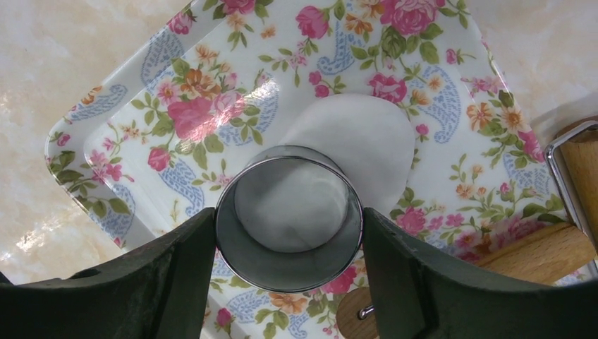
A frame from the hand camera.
Shifting the flowered tray at x=200, y=102 onto where the wooden two-ended roller at x=546, y=254 is means going, along the camera's axes, 18.0 centimeters right, 7.9 centimeters down and 0.5 centimeters back.
The side of the image the white dough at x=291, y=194 must move toward to reach the wooden two-ended roller is the right.
